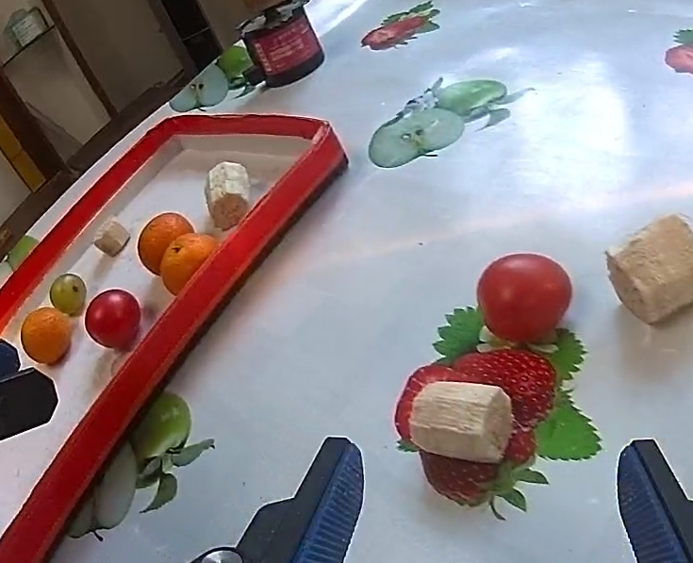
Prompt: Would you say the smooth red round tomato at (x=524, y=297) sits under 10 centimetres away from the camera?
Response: No.

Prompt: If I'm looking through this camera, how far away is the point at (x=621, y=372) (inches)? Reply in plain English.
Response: The camera is separated from the point at (x=621, y=372) by 7.1 inches.

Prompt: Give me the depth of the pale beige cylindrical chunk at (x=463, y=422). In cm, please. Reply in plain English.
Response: The range from the camera to the pale beige cylindrical chunk at (x=463, y=422) is 17.1 centimetres.

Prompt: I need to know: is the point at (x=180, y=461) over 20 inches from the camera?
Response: No.

